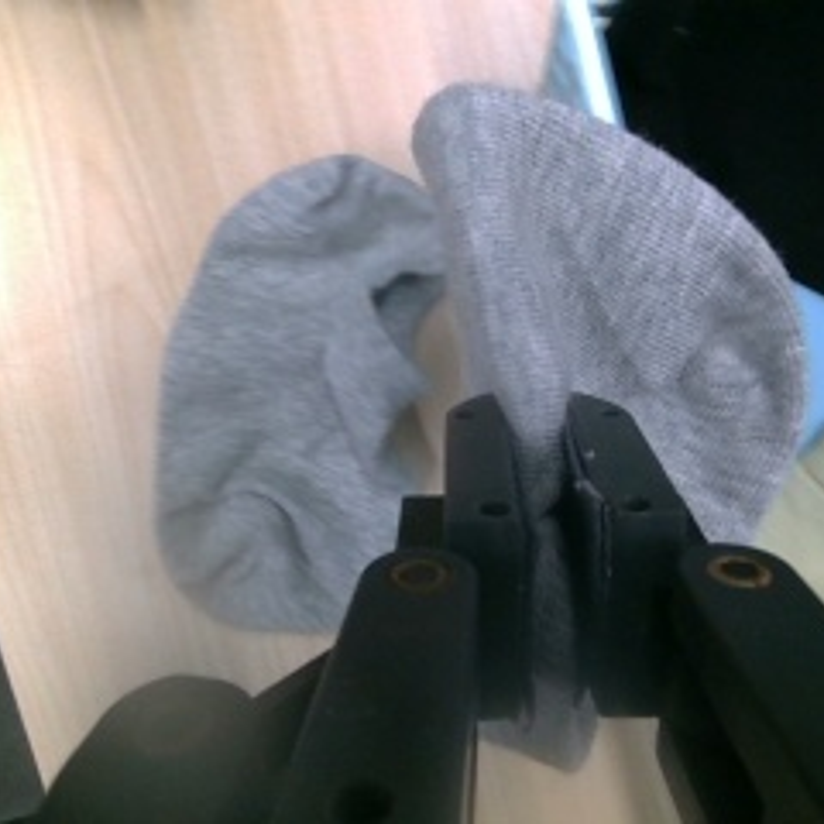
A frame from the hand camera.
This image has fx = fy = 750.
<question>Judging by the image, how wide do you think the light grey sock near (293, 375) is? (Unit: m) Round it.</question>
<answer>roughly 0.07 metres</answer>
<question>how far away is the light grey sock near (293, 375) from the camera in this shot
(Unit: m) Round it.</question>
<answer>Roughly 0.22 metres from the viewpoint.</answer>
<question>Determine the length of the light grey sock near (293, 375). (Unit: m) Round it.</question>
<answer>Somewhere around 0.14 metres.</answer>
